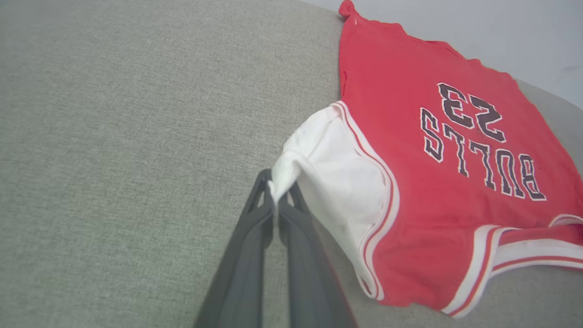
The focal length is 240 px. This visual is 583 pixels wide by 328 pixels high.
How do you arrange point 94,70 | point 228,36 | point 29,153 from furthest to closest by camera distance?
point 228,36 > point 94,70 > point 29,153

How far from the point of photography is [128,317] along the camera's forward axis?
126 mm

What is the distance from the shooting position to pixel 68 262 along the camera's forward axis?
12.9 centimetres

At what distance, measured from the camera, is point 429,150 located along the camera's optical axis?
0.237 m

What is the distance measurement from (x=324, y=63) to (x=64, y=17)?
11.21 inches

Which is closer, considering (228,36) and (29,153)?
(29,153)

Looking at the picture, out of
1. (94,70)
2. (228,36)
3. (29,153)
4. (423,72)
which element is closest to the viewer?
(29,153)

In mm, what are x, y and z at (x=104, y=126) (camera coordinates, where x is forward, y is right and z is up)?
(170, -143, 28)

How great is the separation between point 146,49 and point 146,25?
0.149 feet

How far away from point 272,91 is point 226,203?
0.120 metres

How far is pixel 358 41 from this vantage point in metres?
0.332

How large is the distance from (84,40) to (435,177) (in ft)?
1.171

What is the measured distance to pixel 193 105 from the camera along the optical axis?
0.198 meters

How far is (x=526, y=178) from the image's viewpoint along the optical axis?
26.0 centimetres

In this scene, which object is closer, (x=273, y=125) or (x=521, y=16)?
(x=273, y=125)

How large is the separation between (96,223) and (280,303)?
12.8cm

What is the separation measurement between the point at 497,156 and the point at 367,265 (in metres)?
0.225

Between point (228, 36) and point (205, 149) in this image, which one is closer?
point (205, 149)

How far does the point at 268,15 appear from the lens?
1.029ft

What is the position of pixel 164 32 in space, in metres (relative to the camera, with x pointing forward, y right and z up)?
(0.241, -0.137, 0.142)

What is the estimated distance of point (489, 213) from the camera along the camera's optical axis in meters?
0.213

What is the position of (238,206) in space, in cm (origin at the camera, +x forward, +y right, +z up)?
(17.0, -3.9, -3.1)

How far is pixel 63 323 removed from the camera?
0.382ft
